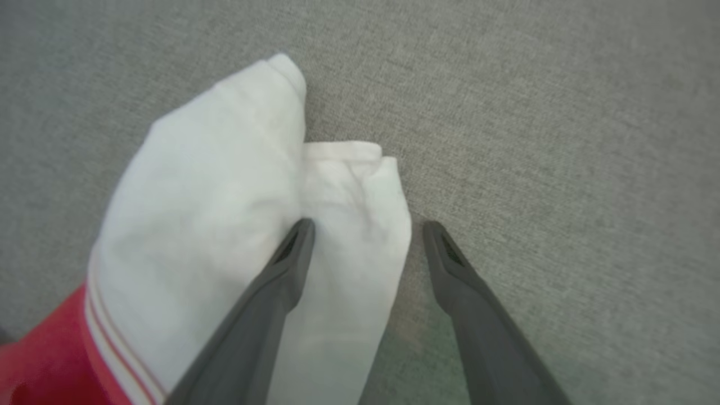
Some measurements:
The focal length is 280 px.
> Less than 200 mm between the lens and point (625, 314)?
yes
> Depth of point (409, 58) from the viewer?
106 mm
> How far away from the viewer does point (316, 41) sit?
108 mm
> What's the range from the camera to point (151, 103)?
108 mm
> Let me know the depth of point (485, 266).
96 mm
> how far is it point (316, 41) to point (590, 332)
146 mm
